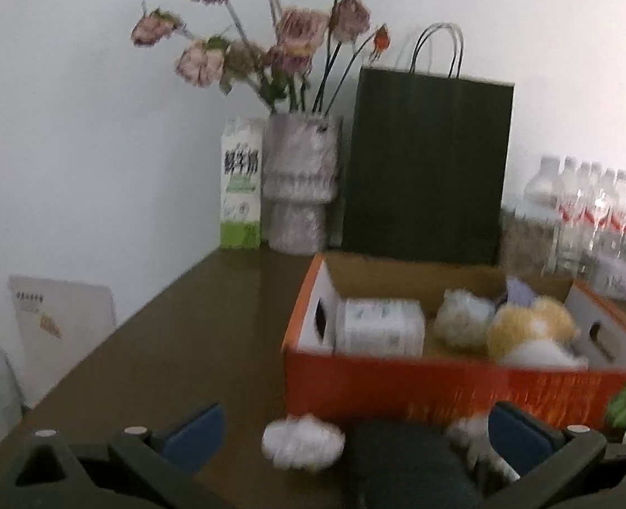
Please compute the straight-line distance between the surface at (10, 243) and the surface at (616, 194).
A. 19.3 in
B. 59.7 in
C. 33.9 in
B

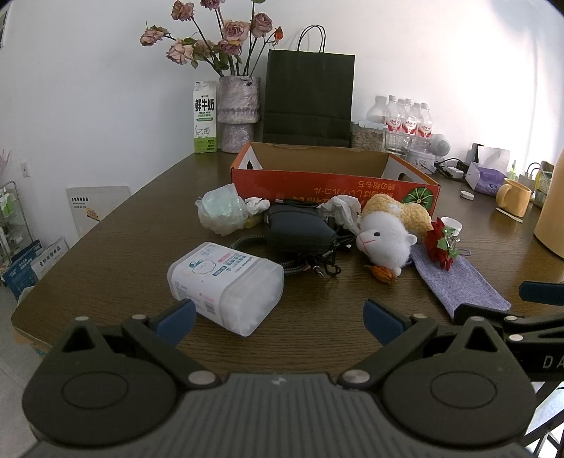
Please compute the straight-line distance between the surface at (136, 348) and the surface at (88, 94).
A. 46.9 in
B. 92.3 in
A

